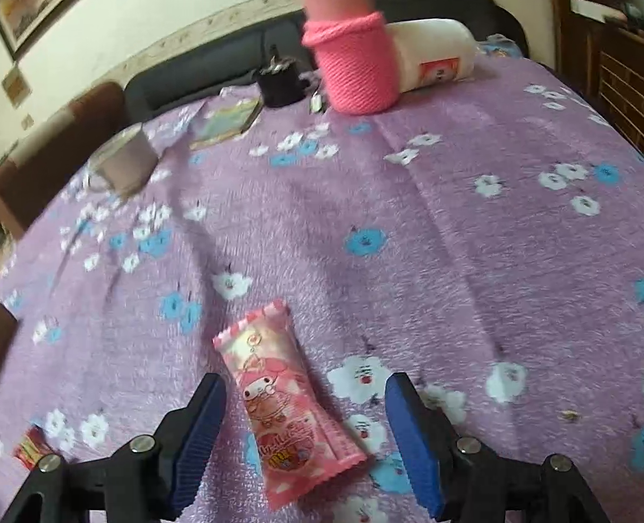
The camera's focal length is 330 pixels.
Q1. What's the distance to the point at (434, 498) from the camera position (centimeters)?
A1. 5.8 centimeters or so.

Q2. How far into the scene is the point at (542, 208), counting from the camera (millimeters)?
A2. It's 169 millimeters away.

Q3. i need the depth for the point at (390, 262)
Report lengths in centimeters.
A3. It's roughly 17.5 centimeters from the lens.

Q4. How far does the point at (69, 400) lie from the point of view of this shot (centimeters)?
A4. 16.5 centimeters from the camera.

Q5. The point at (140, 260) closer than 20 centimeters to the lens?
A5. No.

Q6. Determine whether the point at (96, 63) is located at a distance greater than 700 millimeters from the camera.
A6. Yes.

